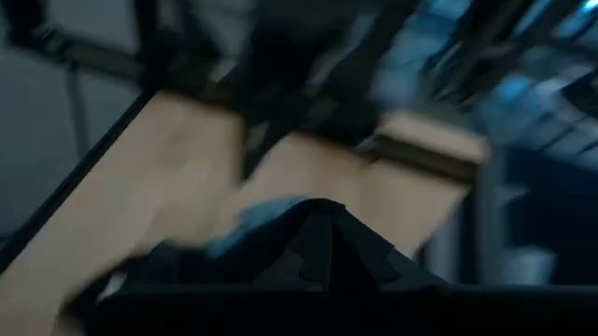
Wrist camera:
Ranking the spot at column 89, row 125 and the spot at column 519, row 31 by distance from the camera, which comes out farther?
spot at column 519, row 31

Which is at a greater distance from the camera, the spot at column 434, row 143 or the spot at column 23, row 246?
spot at column 434, row 143

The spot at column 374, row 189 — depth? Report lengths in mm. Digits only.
573

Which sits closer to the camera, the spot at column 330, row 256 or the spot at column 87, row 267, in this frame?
spot at column 330, row 256

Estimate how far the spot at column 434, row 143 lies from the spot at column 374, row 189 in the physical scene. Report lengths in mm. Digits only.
224

